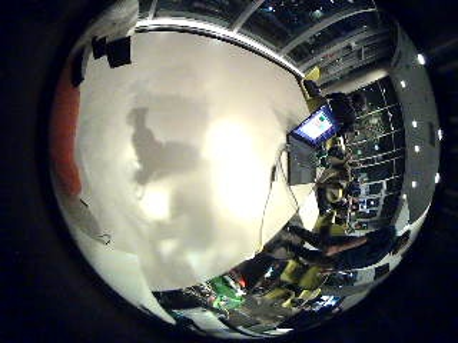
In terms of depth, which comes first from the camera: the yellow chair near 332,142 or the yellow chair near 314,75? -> the yellow chair near 314,75
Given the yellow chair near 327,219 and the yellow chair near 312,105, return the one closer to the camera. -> the yellow chair near 312,105
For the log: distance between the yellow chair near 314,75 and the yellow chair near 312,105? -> approx. 41.9 inches
